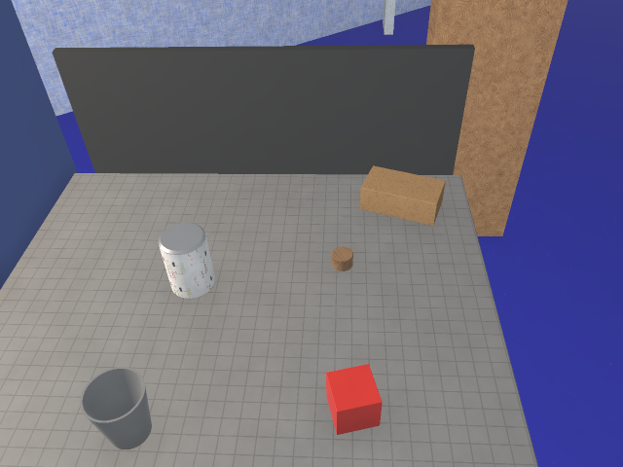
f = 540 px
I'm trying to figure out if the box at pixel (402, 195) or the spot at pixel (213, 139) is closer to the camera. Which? the box at pixel (402, 195)
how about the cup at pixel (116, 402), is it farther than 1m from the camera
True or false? false
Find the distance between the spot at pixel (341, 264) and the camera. 0.926m
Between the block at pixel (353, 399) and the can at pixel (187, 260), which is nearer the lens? the block
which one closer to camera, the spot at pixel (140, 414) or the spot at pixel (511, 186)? the spot at pixel (140, 414)
